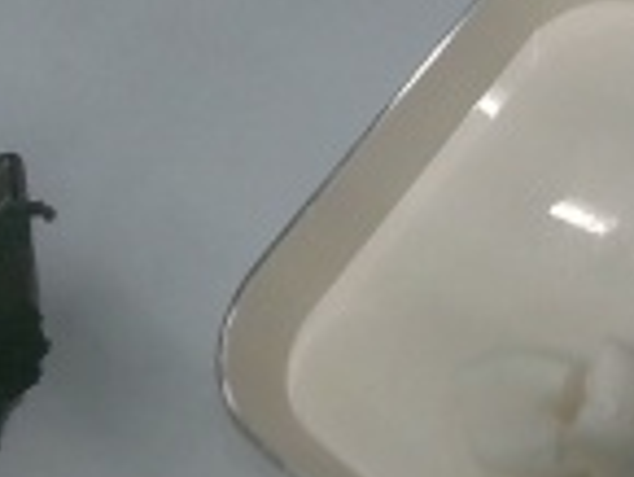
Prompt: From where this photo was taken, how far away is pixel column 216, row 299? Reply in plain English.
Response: About 10.1 inches.

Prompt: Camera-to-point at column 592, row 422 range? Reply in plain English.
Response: About 6.4 inches from the camera.

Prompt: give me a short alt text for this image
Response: Blurry close-up of a glossy cream dish on a grey surface.

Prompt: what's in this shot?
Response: A rounded corner of a shiny cream tray or dish with something pale inside it, on a plain grey-blue surface, with a dark object at the left edge.

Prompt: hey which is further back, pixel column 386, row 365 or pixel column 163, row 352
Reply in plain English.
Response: I'd go with pixel column 163, row 352.

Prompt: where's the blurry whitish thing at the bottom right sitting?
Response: in the cream dish

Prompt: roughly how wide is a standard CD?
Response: A standard CD is about 12 cm across.

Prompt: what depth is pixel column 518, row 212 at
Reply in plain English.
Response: About 8.7 inches.

